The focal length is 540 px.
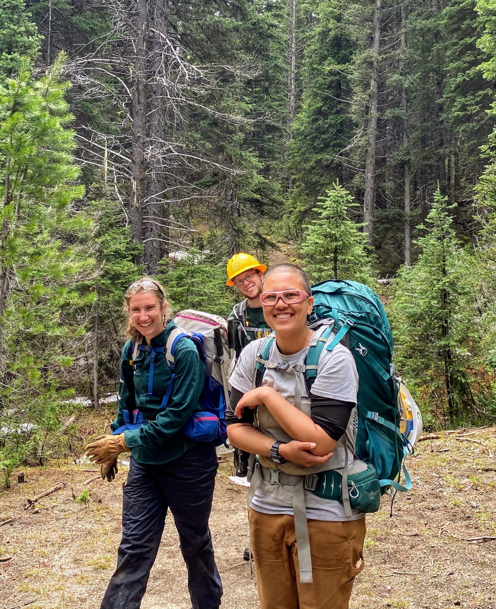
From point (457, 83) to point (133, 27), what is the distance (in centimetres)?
1450

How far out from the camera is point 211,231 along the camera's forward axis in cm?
1884

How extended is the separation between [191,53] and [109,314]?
8138mm

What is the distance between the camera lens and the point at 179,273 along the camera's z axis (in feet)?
44.4

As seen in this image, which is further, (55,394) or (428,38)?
(428,38)

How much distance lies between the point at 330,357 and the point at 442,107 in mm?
29276

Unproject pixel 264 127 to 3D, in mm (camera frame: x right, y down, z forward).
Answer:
(761, -8491, 26019)

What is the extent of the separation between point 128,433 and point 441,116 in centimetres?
2595

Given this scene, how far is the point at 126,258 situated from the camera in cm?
1335

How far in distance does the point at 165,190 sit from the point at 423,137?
18510mm

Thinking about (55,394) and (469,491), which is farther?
(55,394)

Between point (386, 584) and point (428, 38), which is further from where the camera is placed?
point (428, 38)

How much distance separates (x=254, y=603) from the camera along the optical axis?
4.29 metres

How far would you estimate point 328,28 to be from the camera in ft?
81.4

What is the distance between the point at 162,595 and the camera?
14.8 feet

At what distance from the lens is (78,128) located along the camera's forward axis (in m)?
17.2

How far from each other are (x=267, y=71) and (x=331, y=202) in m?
12.4

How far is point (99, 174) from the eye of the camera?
14379 mm

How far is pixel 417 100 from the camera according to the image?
2648 cm

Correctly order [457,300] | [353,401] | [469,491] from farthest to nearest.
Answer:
1. [457,300]
2. [469,491]
3. [353,401]

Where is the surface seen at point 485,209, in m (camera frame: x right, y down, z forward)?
(7.70, -3.10, 17.74)

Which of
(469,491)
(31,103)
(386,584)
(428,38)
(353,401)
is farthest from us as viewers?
(428,38)

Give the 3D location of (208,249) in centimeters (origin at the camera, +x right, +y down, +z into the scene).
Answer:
(-125, -172, 1696)
